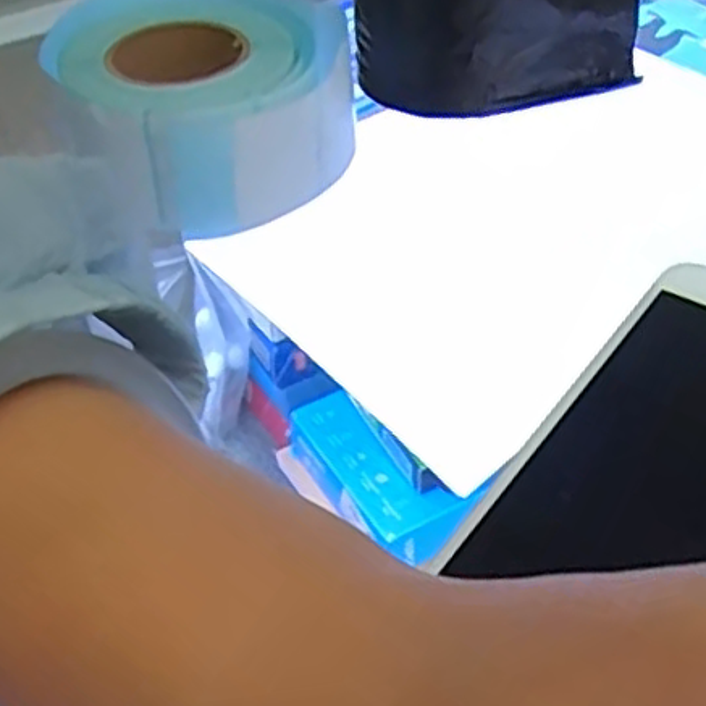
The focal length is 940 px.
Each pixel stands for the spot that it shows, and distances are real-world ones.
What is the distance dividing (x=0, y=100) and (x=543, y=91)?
252 mm

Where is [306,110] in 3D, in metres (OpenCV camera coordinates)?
(-0.014, -0.071, 0.275)

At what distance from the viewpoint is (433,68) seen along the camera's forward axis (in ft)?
1.055

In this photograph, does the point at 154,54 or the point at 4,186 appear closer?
the point at 4,186

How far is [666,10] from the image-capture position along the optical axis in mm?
655

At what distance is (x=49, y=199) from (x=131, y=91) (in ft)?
0.319

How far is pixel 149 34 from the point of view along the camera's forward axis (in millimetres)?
293

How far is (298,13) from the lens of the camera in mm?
311

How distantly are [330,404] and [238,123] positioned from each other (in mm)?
255

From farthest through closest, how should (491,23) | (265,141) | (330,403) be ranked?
1. (330,403)
2. (491,23)
3. (265,141)

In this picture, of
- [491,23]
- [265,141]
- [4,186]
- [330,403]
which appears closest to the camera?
[4,186]

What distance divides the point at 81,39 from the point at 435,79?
11.7 cm

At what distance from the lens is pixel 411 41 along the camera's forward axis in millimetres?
323

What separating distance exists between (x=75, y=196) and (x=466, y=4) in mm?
171

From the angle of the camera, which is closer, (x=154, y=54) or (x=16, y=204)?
(x=16, y=204)

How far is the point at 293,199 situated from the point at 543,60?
10.5cm

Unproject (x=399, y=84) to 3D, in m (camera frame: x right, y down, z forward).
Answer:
(0.016, -0.095, 0.332)

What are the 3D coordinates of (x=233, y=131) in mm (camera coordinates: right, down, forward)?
(-34, -62, 264)

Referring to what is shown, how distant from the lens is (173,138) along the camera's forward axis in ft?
0.870

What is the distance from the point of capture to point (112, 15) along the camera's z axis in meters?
0.300

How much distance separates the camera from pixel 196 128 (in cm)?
26.6

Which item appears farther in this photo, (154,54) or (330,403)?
(330,403)

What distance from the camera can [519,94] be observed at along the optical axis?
0.330 m
